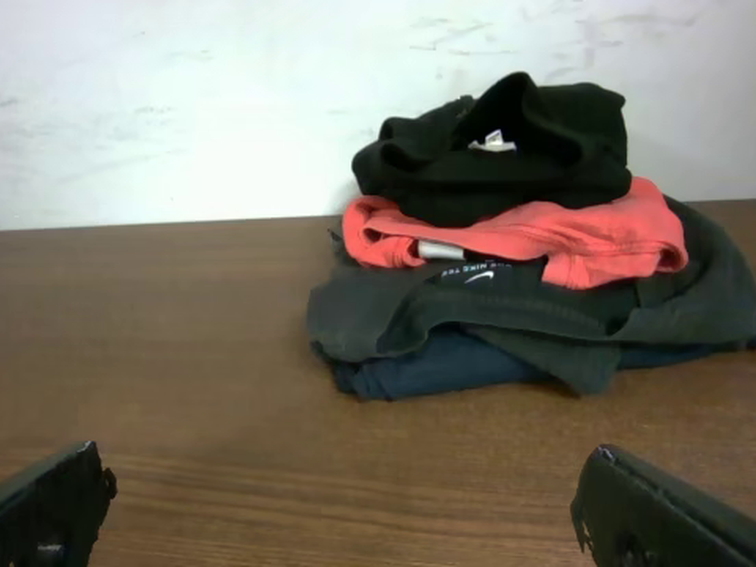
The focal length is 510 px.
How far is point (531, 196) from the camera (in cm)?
33.8
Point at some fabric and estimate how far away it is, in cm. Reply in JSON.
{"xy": [460, 363], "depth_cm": 33.3}
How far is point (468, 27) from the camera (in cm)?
51.0
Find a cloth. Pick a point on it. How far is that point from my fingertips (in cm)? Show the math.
Where the fingertips would meet: pixel (340, 469), depth ≈ 9.5 cm
Cloth: pixel (607, 243), depth ≈ 31.2 cm
Forward = object depth − fingertip depth = 31.2 − 9.5 = 21.7 cm
Right of the fingertips ≈ 16.3 cm
Down from the fingertips ≈ -5.8 cm
Total distance = √(forward² + right² + down²) = √(21.7² + 16.3² + (-5.8)²) = 27.8 cm
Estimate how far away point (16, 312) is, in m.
0.515
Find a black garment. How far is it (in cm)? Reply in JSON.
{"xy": [452, 183], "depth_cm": 34.0}
